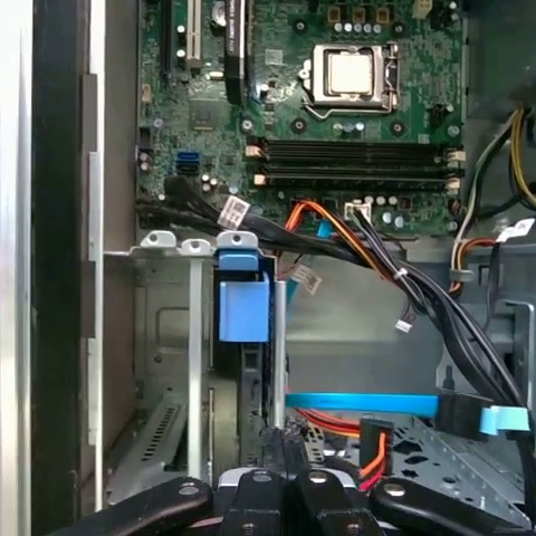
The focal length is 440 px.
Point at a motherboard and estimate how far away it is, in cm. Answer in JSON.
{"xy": [278, 103], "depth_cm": 33.1}
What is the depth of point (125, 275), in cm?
31.5
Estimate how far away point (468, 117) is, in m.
0.344
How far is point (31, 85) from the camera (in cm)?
17.2
